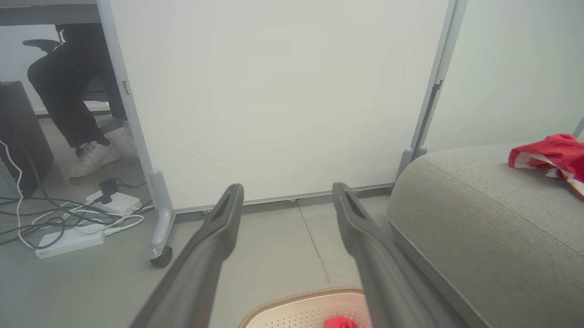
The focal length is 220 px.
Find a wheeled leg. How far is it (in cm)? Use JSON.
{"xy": [161, 252], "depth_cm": 62.0}
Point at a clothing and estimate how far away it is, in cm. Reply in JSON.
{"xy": [61, 72], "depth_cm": 90.0}
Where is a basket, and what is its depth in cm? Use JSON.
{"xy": [299, 311], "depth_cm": 42.6}
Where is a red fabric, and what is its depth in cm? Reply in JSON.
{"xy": [534, 153], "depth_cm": 42.7}
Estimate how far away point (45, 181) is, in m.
1.029
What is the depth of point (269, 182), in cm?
80.7
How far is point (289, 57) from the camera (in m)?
0.626
